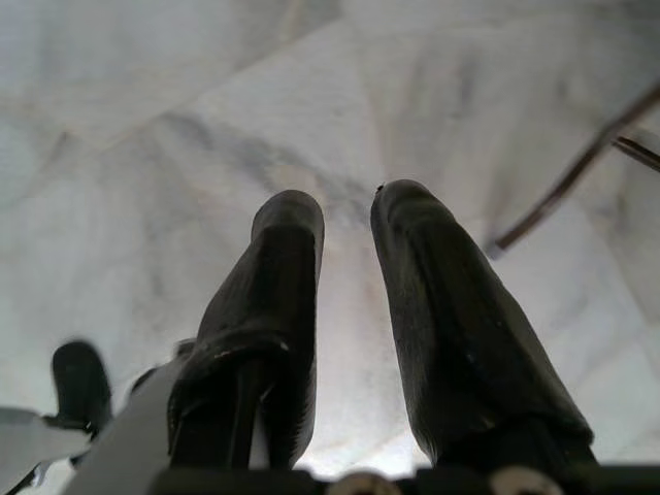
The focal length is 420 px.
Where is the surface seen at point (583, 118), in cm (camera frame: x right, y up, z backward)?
(50.5, 24.4, -82.2)

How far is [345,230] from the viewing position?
25.06 inches

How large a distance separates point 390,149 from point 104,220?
44.0 cm

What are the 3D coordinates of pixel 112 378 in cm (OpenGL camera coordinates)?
(-31.8, -20.3, -60.3)

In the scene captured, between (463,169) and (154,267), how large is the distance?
0.503 metres

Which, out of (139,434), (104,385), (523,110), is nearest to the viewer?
(139,434)

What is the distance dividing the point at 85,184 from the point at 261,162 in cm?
25.8

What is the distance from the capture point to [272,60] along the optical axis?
2.065 feet

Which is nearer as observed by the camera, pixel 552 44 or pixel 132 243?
pixel 132 243

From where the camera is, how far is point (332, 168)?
635 millimetres

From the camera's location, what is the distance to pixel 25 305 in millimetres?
593

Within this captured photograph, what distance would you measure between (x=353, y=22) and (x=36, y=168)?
1.713ft

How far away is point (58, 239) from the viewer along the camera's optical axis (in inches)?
23.56

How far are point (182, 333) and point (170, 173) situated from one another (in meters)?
0.238

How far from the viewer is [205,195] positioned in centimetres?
61.8

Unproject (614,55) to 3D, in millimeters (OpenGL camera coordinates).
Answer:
(594, 387, -864)

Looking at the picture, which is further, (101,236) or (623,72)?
(623,72)

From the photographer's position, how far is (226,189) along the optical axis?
0.621 meters

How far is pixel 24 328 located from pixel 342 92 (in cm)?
58.3

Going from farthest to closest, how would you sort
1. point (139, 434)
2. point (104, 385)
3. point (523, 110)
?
point (523, 110) > point (104, 385) > point (139, 434)

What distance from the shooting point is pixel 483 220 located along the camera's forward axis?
66.6cm

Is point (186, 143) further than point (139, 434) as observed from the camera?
Yes

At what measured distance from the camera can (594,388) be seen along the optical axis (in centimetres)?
68.8
